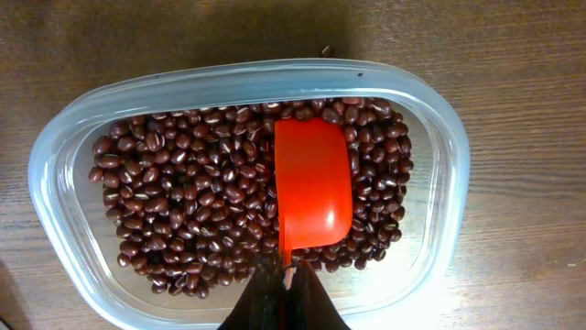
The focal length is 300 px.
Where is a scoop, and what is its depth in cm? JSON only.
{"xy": [312, 168], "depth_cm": 11.4}
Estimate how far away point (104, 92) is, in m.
0.10
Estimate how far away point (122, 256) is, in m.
0.14
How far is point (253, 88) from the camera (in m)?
0.10
